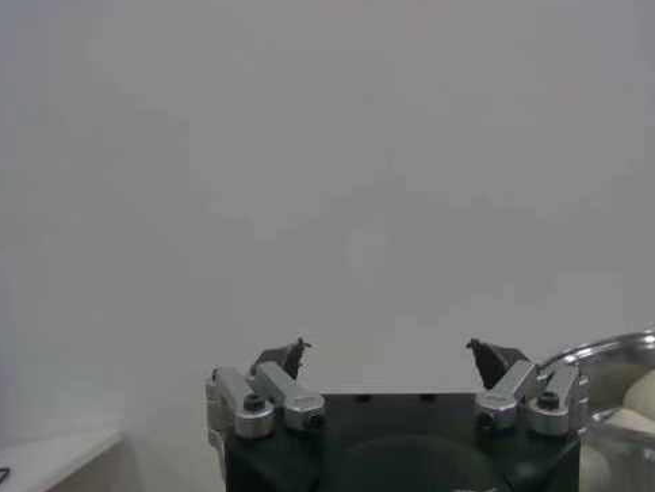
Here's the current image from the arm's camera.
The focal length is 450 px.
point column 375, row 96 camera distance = 65.2 cm
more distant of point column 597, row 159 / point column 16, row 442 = point column 16, row 442
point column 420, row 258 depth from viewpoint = 65.4 cm
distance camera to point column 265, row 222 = 68.1 cm
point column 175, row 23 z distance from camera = 68.4 cm
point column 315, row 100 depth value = 66.3 cm
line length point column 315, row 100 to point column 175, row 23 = 24.0 cm
